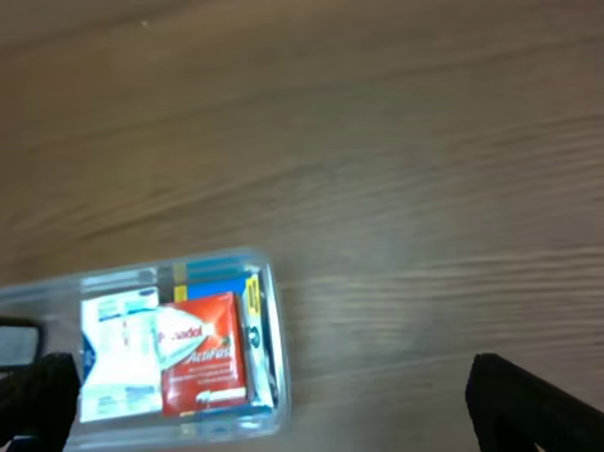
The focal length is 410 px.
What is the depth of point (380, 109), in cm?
42.5
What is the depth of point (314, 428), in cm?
35.6
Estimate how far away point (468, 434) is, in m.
0.329
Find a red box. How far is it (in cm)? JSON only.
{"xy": [204, 385], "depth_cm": 31.7}
